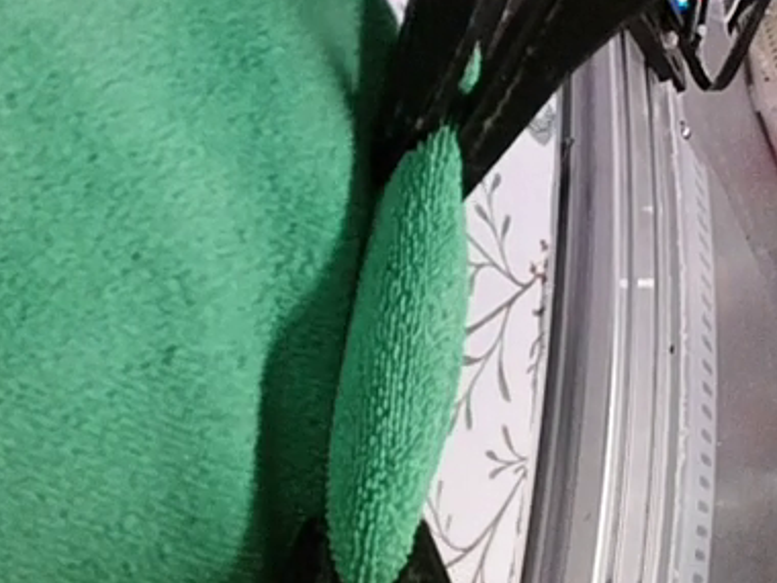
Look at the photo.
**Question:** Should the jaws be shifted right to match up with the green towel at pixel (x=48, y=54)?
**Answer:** no

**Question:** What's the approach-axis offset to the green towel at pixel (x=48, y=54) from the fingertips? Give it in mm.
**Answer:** about 14 millimetres

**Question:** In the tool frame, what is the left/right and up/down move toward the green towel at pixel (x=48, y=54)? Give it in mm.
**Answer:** left by 38 millimetres, up by 69 millimetres

